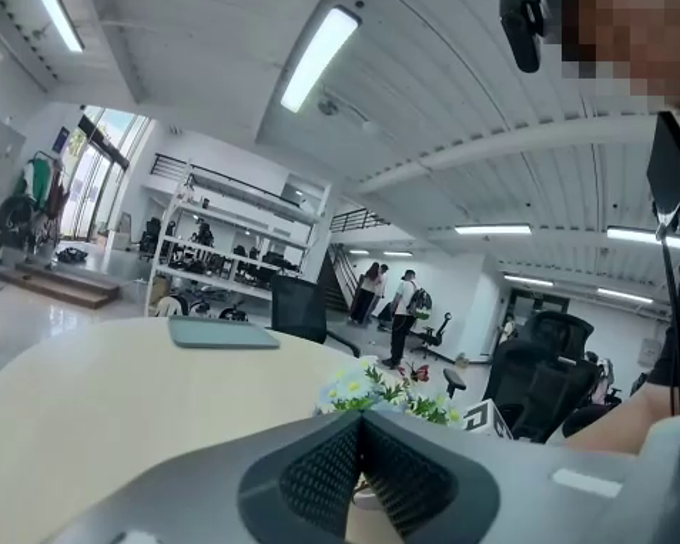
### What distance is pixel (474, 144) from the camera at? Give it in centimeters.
~185 cm

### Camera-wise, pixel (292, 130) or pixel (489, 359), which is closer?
pixel (292, 130)

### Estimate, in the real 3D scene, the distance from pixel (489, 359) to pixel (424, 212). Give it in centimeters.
~415 cm

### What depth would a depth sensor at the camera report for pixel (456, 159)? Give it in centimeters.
~206 cm

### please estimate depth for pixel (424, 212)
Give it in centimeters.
~397 cm

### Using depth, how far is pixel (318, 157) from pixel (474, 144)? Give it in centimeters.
~233 cm

